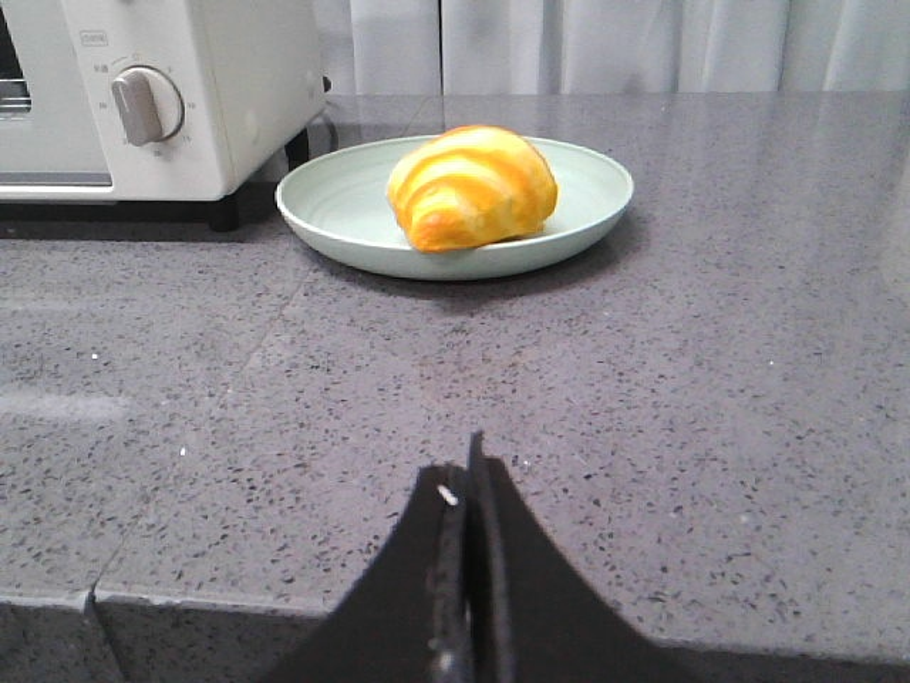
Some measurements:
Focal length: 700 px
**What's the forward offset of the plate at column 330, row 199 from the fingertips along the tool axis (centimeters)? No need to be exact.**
Depth-wise, along the approach, the plate at column 330, row 199 lies in front of the fingers by 32 cm.

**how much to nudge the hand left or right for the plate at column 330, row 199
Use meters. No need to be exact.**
Relative to the jaws, the side-to-side position of the plate at column 330, row 199 is 0.08 m left.

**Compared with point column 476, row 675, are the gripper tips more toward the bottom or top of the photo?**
The gripper tips are closer to the top edge than point column 476, row 675.

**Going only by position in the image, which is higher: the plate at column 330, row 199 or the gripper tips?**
In the image, the plate at column 330, row 199 appears higher than the gripper tips.

